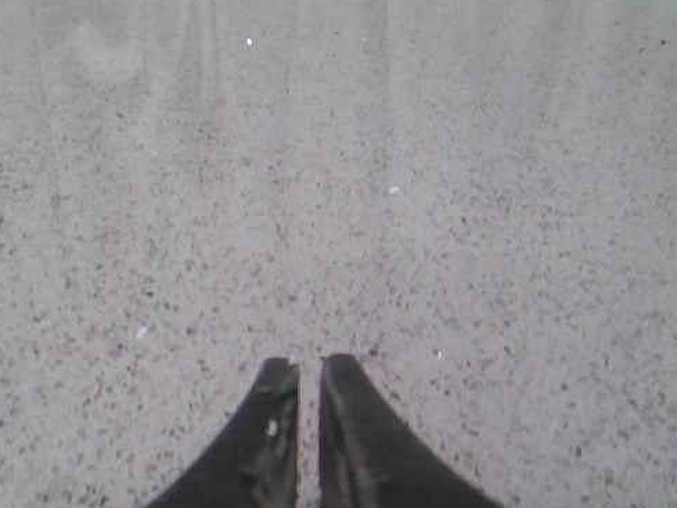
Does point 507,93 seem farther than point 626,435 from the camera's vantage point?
Yes

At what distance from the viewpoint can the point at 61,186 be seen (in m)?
0.274

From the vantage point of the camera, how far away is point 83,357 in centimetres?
19.3

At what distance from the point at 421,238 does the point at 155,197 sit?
106mm

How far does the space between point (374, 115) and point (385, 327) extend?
0.161 m

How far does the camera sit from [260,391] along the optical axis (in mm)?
98

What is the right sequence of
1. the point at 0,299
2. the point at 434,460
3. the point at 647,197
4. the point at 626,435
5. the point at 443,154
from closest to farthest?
1. the point at 434,460
2. the point at 626,435
3. the point at 0,299
4. the point at 647,197
5. the point at 443,154

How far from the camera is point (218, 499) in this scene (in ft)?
0.225

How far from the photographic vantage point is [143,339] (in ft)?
0.655

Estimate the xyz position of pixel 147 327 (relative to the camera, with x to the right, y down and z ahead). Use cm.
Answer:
(-5.8, 2.2, 20.4)

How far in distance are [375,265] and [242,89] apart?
175 mm

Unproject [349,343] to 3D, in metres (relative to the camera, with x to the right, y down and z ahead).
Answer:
(0.003, 0.026, 0.201)

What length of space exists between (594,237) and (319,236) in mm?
99

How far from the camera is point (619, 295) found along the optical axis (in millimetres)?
224

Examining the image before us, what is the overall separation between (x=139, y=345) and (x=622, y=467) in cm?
13.2

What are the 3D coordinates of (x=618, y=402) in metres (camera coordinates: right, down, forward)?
(0.074, 0.039, 0.186)

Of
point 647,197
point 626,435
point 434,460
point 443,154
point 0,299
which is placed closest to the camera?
point 434,460

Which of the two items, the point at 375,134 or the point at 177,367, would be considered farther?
the point at 375,134

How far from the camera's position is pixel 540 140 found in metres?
0.320

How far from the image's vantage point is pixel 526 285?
0.227 metres

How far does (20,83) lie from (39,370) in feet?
0.784

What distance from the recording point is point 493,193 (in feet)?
0.913

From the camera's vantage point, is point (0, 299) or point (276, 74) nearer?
point (0, 299)
